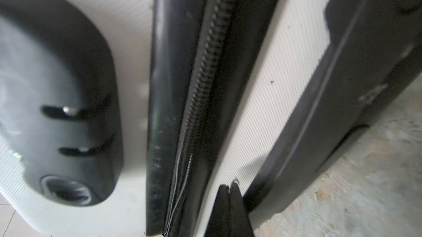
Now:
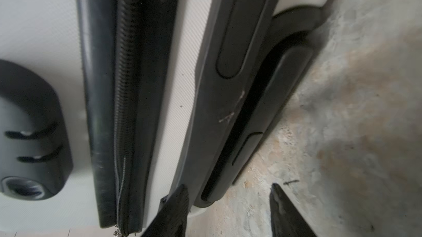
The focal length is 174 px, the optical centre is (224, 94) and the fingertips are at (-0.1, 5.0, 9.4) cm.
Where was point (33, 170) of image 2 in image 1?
[78, 167]
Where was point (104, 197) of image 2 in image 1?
[156, 204]
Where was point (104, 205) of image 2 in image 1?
[154, 212]
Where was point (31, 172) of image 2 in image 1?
[76, 169]
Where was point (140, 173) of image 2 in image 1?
[199, 177]
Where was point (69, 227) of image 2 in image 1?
[108, 232]
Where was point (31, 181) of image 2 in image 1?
[76, 182]
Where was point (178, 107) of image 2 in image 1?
[267, 84]
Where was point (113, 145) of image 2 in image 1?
[178, 137]
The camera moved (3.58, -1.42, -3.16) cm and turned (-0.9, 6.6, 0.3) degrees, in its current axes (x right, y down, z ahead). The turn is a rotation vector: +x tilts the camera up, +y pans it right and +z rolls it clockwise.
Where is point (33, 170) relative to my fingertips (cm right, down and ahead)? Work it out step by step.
Same point in image 1: (78, 167)
Lens distortion: small
Corrected for the turn = (78, 167) rotated by (0.9, -6.6, -0.3) degrees = (42, 173)
Disparity in x = 42 - 33 = 9 px, too small to triangulate
Estimated depth ≈ 8.4 cm
Right of the camera ≈ -9.3 cm
Down from the camera ≈ 3.4 cm
Offset = (right, down, depth) - fingertips = (-9.3, 3.4, 8.4) - (-0.1, 5.0, 9.4) = (-9.2, -1.6, -1.0) cm
Between the fingers? no
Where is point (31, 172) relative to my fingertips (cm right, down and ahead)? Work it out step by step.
Same point in image 1: (76, 169)
Lens distortion: small
Corrected for the turn = (76, 169) rotated by (0.9, -6.6, -0.3) degrees = (39, 175)
Disparity in x = 39 - 31 = 8 px, too small to triangulate
Estimated depth ≈ 8.5 cm
Right of the camera ≈ -9.4 cm
Down from the camera ≈ 3.5 cm
Offset = (right, down, depth) - fingertips = (-9.4, 3.5, 8.5) - (-0.1, 5.0, 9.4) = (-9.3, -1.5, -0.9) cm
Between the fingers? no
